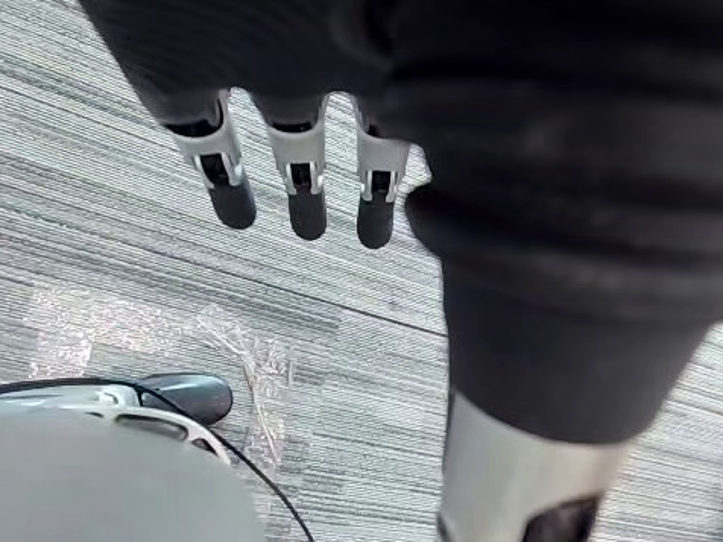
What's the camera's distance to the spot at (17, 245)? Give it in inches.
20
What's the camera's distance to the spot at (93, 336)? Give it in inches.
21
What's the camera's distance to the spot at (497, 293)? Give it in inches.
2
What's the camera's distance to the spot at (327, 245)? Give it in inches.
25
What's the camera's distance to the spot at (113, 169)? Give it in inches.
22
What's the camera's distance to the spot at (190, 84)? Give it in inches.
3
